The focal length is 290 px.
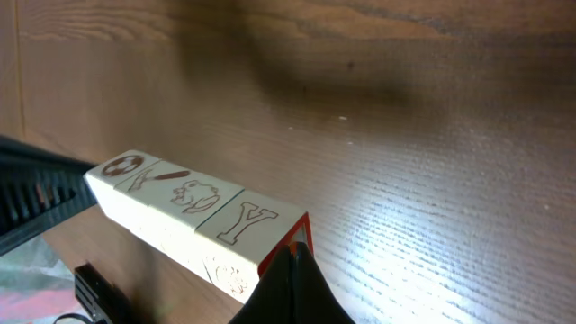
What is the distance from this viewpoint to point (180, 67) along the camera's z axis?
0.981 ft

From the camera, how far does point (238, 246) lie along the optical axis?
95 millimetres

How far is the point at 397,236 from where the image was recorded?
7.24 inches

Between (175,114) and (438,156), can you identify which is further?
(175,114)

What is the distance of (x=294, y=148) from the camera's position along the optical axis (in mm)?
224

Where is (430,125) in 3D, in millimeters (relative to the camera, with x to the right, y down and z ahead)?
(83, -20, 166)

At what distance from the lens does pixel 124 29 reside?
0.359 metres

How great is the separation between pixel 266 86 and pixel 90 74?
0.348 m

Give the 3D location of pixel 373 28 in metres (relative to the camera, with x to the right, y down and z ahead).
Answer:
(0.055, -0.082, 0.179)

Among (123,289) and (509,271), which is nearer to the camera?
(509,271)

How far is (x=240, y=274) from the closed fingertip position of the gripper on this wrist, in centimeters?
1.5

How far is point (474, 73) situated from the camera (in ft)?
0.495

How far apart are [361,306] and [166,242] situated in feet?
0.490

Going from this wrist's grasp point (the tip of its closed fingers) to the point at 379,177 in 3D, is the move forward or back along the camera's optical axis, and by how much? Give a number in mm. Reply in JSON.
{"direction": "forward", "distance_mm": 92}

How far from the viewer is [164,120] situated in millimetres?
327

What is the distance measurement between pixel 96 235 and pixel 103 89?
0.245 meters

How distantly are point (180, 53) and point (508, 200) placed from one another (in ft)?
0.971

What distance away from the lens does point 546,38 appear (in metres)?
0.133

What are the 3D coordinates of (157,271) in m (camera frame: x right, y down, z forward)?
(-0.163, 0.142, 0.372)

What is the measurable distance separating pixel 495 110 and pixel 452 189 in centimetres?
4.7

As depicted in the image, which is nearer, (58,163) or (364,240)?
(58,163)

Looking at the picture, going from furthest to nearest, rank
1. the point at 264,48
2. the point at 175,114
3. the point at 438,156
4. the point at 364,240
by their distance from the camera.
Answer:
the point at 175,114 → the point at 264,48 → the point at 364,240 → the point at 438,156

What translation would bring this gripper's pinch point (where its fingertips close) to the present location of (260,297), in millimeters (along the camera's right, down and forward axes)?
(-5, -6, -34)

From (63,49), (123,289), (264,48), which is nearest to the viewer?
(264,48)

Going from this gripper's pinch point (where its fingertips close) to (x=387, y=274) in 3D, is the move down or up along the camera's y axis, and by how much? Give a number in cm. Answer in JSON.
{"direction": "down", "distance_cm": 4.0}

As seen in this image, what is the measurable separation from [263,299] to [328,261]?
0.166 m

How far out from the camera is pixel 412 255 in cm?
17.9
